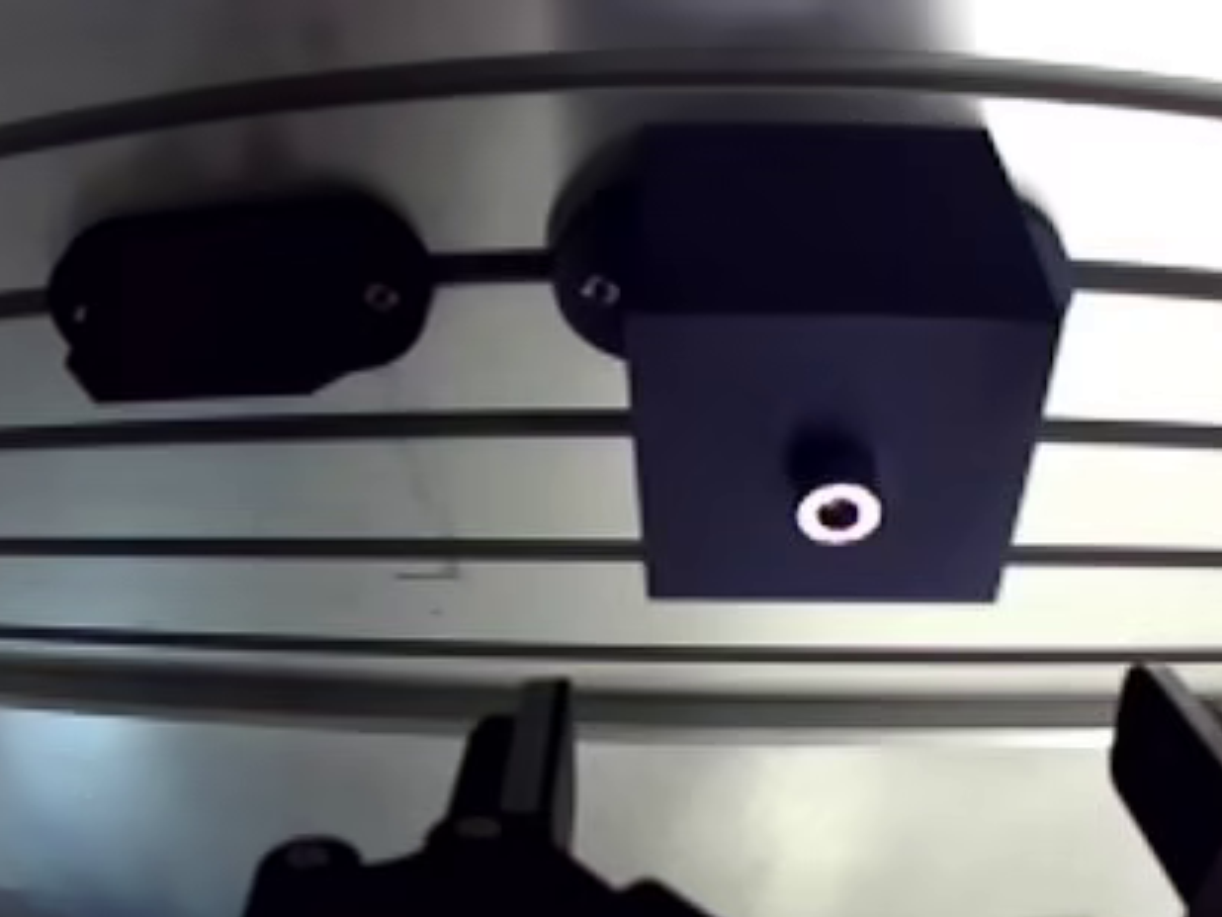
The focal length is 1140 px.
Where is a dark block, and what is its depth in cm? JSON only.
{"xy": [823, 324], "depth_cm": 18.4}
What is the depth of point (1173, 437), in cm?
28.9
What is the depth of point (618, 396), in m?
0.292
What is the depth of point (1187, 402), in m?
0.276
